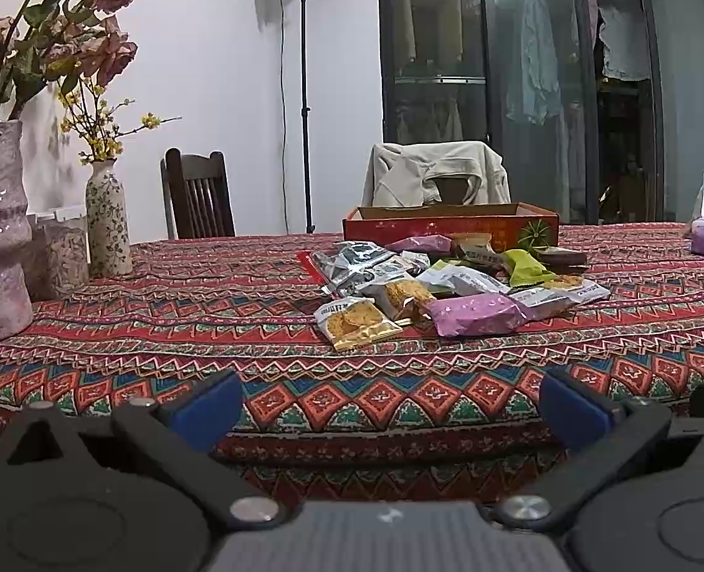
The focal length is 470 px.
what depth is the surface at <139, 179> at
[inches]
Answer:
Approximately 39.1 inches.
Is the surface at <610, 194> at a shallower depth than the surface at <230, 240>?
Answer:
No.
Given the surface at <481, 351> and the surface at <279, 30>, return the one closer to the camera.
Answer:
The surface at <481, 351>.
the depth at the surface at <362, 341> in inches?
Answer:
Approximately 15.1 inches.
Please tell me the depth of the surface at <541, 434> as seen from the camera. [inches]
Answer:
Approximately 10.4 inches.
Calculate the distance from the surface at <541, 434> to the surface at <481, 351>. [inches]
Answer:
Approximately 3.9 inches.
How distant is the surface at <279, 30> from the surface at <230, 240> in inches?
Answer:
Approximately 58.9 inches.
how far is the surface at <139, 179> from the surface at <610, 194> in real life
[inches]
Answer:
Approximately 125.9 inches.
